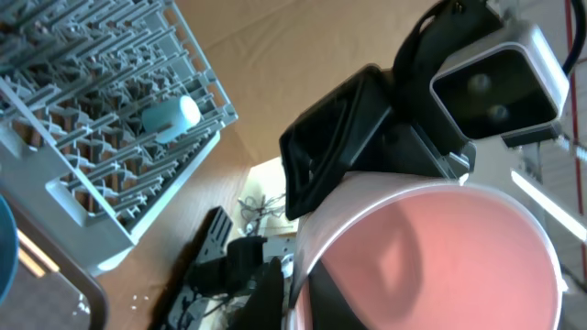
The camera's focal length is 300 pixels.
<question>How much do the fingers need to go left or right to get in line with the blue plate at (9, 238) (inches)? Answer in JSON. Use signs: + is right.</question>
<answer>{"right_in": -10.8}</answer>
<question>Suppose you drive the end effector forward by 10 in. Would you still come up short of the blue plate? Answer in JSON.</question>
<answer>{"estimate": false}</answer>
